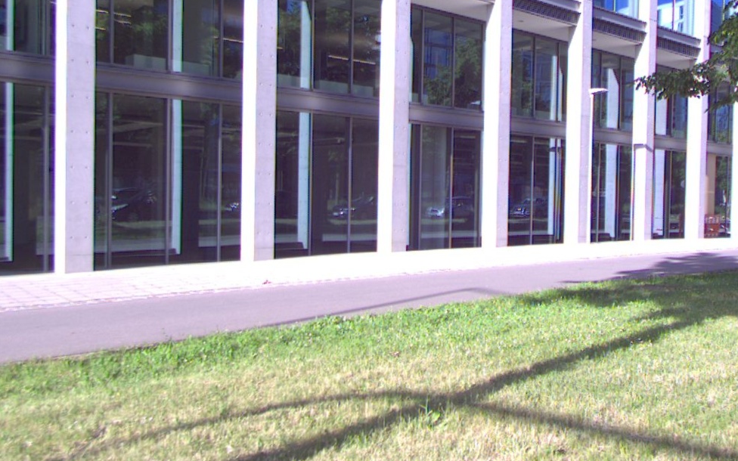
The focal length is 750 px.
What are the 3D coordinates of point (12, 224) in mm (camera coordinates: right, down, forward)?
(-7474, -132, 16083)

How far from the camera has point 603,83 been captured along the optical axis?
26.5 m

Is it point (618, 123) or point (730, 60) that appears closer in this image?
point (730, 60)

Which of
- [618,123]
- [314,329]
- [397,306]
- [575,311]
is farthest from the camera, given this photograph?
[618,123]

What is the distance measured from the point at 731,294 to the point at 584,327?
4.21 meters

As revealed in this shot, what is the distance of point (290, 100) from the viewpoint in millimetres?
18172

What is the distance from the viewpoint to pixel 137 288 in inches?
457

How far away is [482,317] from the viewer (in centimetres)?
925

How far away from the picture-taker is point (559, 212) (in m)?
27.8

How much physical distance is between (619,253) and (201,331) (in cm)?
1301

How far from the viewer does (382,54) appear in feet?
59.3

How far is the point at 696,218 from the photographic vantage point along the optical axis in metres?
27.5

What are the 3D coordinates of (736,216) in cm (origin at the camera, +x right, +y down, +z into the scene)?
(1498, -54, 2993)

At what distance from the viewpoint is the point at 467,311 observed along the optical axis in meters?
9.62

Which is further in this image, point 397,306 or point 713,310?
point 397,306

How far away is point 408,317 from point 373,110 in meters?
11.2

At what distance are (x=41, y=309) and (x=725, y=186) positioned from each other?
100 feet

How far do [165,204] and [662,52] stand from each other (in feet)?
60.9

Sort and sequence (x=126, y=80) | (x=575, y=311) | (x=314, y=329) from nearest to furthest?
(x=314, y=329), (x=575, y=311), (x=126, y=80)

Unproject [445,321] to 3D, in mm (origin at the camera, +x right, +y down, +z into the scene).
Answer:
(882, 999, 8586)

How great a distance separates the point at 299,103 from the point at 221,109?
2.02 meters

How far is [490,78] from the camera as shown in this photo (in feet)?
66.8

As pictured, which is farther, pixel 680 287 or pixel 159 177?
pixel 159 177
